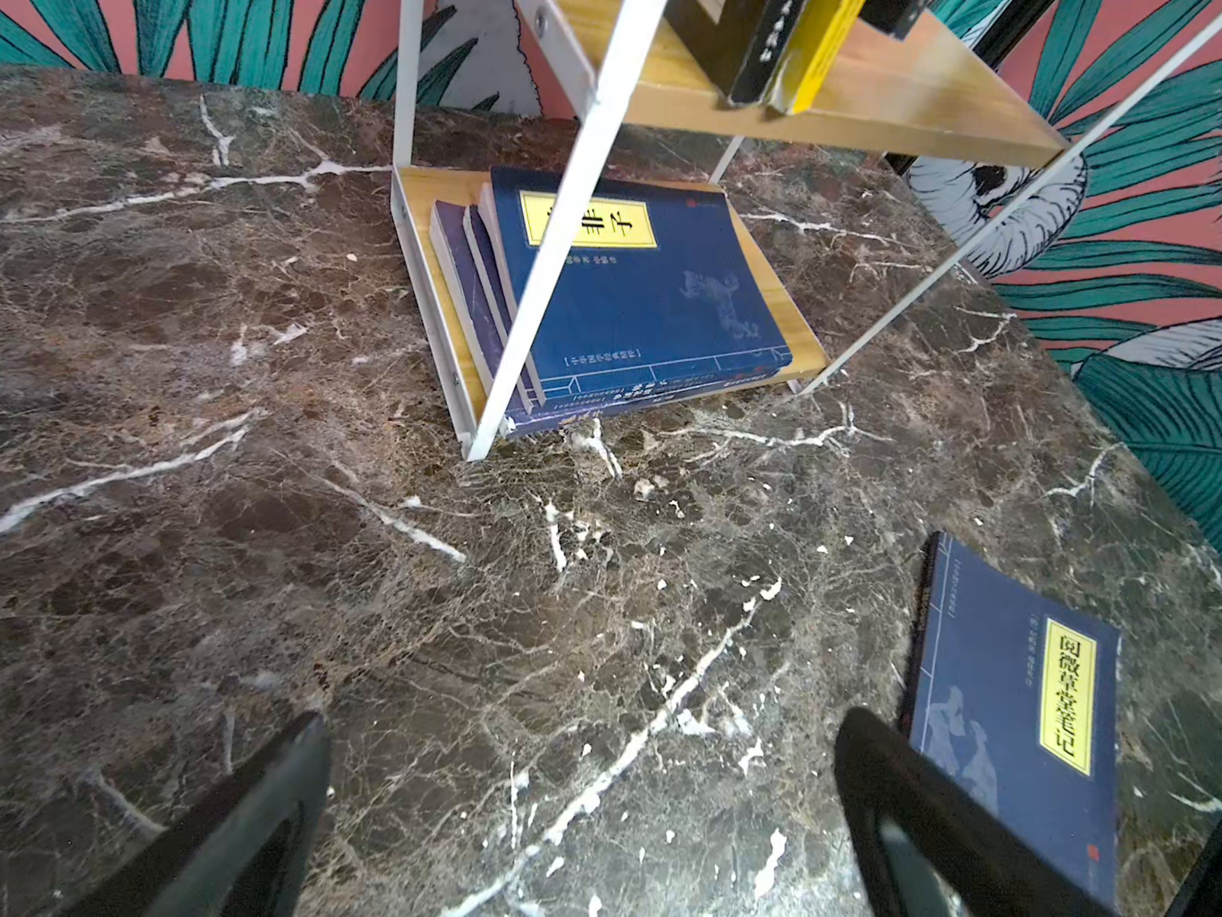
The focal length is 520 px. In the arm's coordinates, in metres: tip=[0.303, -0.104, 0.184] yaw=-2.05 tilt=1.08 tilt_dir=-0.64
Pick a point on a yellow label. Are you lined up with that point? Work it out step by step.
Yellow label: at (1068, 698)
Spot straight below the gripper: (459, 782)
Offset right in the image ≈ 0.397 m
Offset up in the image ≈ 0.046 m
Image right, in the arm's axes = (cos(yaw), sin(yaw)) = (cos(-2.05), sin(-2.05)) = (-0.461, -0.887)
Image up, in the arm's axes = (-sin(yaw), cos(yaw)) = (0.887, -0.461)
Move = offset right × image right + offset up × image up = 0.397 × (-0.461, -0.887) + 0.046 × (0.887, -0.461) = (-0.142, -0.373) m
Goal = tip + move = (0.303, -0.104) + (-0.142, -0.373) = (0.161, -0.477) m
Length of the move = √((-0.142)² + (-0.373)²) = 0.399 m
Lined up (within 0.02 m)? 0.399 ≥ 0.02, so no
